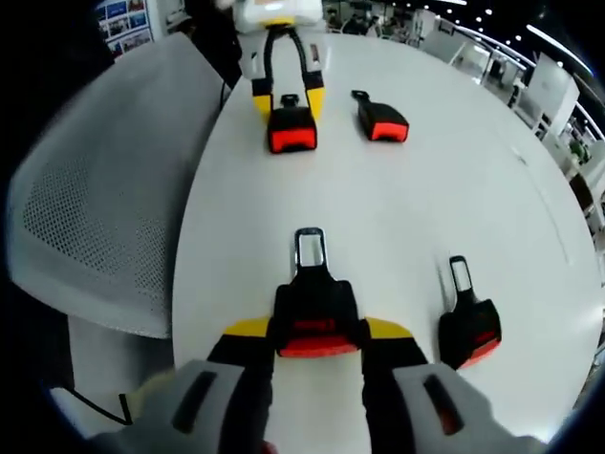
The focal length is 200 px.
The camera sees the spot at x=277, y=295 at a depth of 4.8 inches.
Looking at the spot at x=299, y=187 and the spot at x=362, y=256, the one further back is the spot at x=299, y=187.
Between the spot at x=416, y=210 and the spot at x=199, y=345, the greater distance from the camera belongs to the spot at x=416, y=210.
